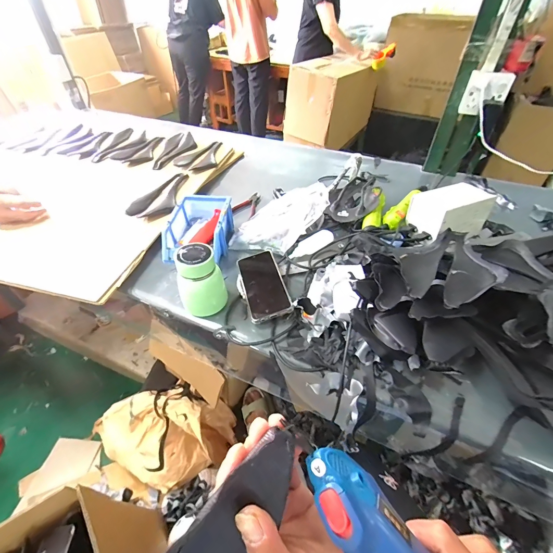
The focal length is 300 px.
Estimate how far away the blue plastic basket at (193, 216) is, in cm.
66.0
